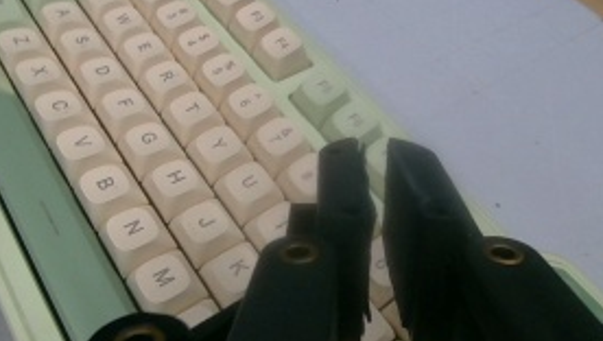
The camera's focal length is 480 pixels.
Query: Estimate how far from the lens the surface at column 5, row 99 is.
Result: It's about 6.7 inches away.
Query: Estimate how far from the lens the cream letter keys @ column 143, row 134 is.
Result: It's about 6.5 inches away.
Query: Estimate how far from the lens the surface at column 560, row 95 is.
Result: It's about 10.3 inches away.
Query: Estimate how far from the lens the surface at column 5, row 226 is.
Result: It's about 5.9 inches away.
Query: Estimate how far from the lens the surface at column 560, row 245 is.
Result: It's about 7.9 inches away.
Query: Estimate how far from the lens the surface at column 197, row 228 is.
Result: It's about 5.8 inches away.
